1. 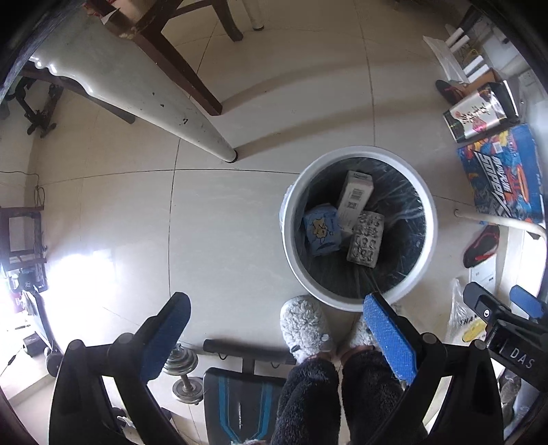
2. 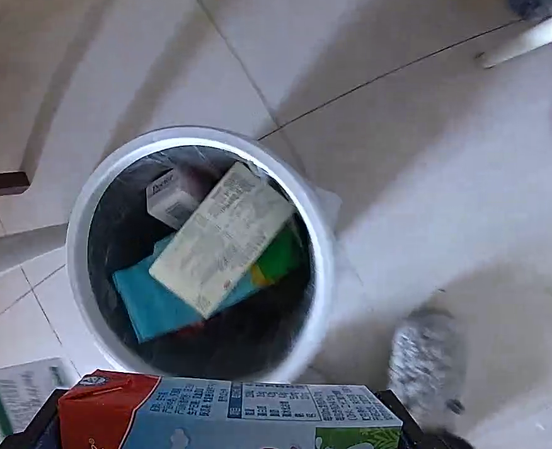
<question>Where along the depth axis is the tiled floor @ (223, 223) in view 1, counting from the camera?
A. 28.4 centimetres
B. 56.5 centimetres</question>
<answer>B.</answer>
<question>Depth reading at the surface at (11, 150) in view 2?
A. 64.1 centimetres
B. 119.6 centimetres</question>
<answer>A.</answer>
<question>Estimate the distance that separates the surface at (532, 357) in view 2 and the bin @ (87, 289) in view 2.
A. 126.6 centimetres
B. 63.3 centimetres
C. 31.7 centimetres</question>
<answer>B.</answer>
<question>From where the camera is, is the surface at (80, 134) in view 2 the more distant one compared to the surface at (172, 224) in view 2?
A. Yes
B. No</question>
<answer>A.</answer>
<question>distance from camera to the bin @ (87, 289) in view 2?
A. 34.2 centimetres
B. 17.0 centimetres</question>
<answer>A.</answer>
